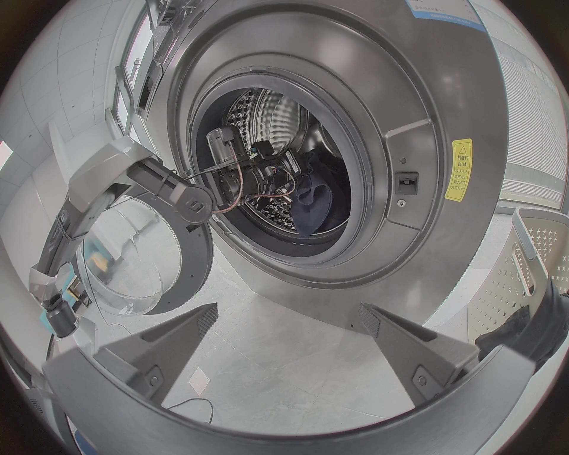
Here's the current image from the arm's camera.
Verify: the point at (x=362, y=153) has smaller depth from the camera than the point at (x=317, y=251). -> Yes
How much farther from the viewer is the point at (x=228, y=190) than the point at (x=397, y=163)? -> 9.9 centimeters
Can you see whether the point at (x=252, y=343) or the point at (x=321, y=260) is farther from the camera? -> The point at (x=252, y=343)
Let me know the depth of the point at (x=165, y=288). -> 32.4 centimeters
